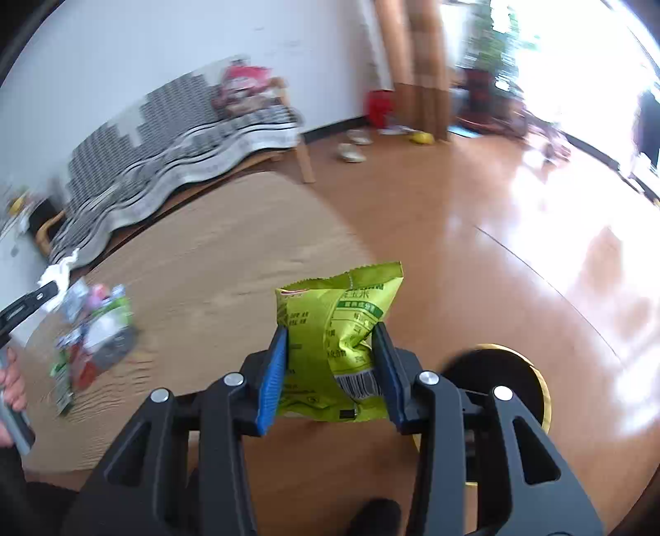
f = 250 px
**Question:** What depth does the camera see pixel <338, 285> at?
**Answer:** 13.0 cm

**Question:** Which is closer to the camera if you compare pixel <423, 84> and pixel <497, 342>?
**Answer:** Pixel <497, 342>

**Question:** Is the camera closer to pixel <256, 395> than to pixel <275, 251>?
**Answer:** Yes

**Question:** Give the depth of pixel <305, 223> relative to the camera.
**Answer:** 37.4 cm

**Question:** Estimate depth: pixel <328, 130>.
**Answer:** 198.5 cm

